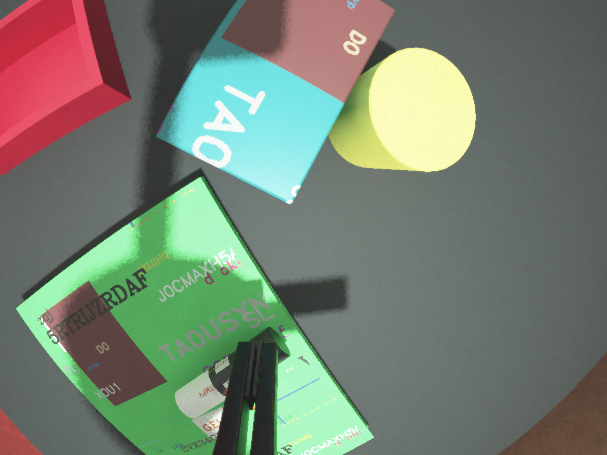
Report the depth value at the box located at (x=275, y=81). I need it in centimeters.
10.8cm
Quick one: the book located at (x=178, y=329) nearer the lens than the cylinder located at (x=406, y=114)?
No
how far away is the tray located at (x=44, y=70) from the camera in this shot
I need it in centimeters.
12.3cm
